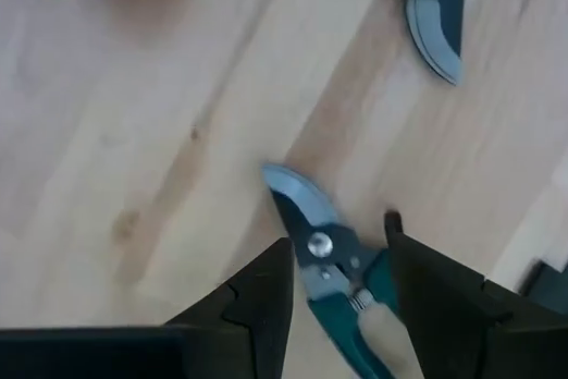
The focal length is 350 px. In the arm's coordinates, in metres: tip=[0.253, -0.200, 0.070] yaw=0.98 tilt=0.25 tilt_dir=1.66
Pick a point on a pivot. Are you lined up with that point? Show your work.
Pivot: at (320, 246)
Going straight down, the gripper lands at: (299, 198)
Offset right in the picture: about 0.011 m
Offset up in the picture: about -0.025 m
Picture right, in the arm's axes = (cos(yaw), sin(yaw)) = (cos(0.98), sin(0.98)) = (0.557, 0.830)
Picture up, in the arm's axes = (-sin(yaw), cos(yaw)) = (-0.830, 0.557)
Move = offset right * picture right + offset up * picture up = 0.011 * (0.557, 0.830) + (-0.025) * (-0.830, 0.557) = (0.027, -0.005) m
Goal = tip + move = (0.253, -0.200) + (0.027, -0.005) = (0.280, -0.205) m
Length of the move = sqrt(0.027^2 + (-0.005)^2) = 0.027 m
Lined up (within 0.02 m)? 0.027 >= 0.02, so no
